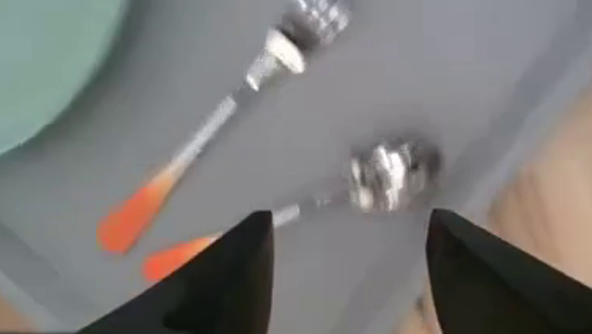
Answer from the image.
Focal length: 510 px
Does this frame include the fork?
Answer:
Yep
